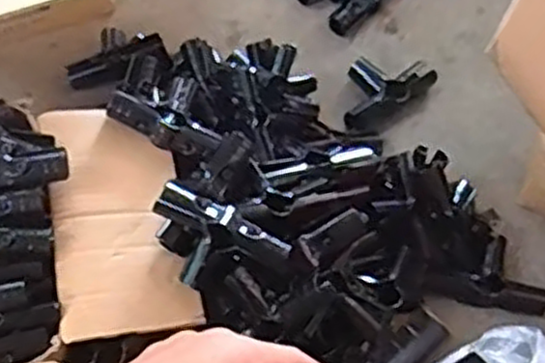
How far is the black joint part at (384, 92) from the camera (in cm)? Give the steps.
Opposite edges: (347, 76), (437, 76)
Actual span ~ 11.6 cm
Span in the image = 437 - 347 = 90 px
Focal length ~ 770 px
Depth = focal length * actual span / span in the image = 770 * 11.6 / 90 = 99.2 cm
